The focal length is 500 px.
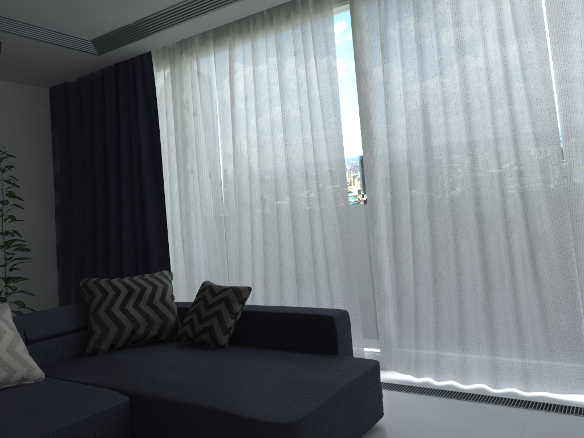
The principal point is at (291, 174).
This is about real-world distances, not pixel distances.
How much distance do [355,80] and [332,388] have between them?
2.08 m

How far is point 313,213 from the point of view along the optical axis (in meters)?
3.53

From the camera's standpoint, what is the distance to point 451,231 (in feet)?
9.67

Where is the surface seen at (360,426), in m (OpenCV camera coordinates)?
(0.31, 1.13, 2.25)

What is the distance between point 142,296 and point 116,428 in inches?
42.2

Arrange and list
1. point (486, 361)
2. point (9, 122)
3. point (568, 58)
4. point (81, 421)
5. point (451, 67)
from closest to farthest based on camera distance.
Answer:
1. point (81, 421)
2. point (568, 58)
3. point (486, 361)
4. point (451, 67)
5. point (9, 122)

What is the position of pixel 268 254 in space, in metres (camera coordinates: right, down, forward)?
(-0.17, 0.59, 3.71)

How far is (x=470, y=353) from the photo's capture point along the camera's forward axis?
2864 mm

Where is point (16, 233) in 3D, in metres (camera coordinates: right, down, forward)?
(-2.36, 0.51, 4.32)

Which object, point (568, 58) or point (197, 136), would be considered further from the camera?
point (197, 136)

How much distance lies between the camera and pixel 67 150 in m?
5.07

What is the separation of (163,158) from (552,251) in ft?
10.1

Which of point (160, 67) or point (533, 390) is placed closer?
point (533, 390)

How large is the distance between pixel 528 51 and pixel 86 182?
392 centimetres

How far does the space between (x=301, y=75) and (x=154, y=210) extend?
69.6 inches

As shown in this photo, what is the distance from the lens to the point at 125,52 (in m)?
4.33

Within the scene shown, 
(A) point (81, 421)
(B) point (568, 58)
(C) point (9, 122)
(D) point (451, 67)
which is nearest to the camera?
(A) point (81, 421)

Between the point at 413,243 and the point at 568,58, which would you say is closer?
the point at 568,58

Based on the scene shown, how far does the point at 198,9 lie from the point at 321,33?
0.89m

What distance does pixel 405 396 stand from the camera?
9.15 feet

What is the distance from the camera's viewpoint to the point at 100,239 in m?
4.66

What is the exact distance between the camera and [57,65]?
14.9ft

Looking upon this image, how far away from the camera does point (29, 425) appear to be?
6.48 ft
